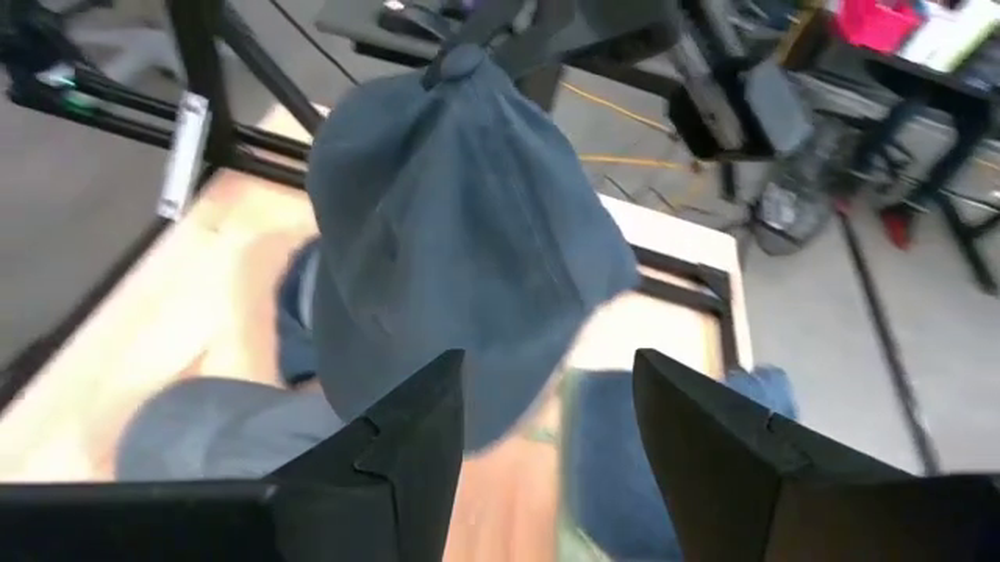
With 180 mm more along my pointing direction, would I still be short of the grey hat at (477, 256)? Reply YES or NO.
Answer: NO.
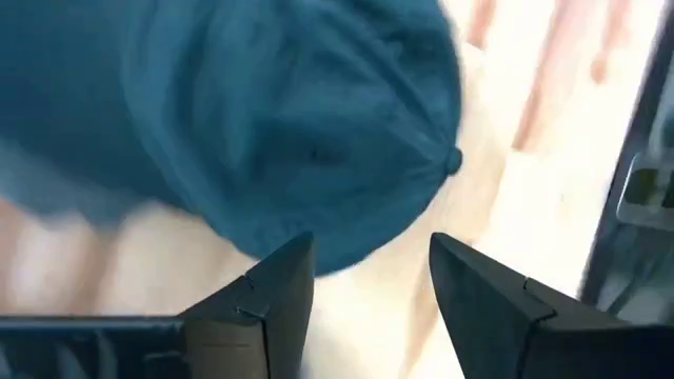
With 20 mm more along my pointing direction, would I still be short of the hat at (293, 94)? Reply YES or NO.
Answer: YES.
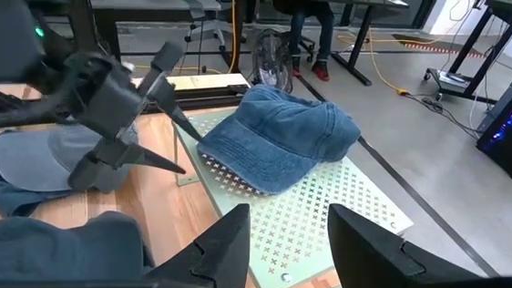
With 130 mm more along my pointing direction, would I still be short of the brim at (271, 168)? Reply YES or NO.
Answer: YES.
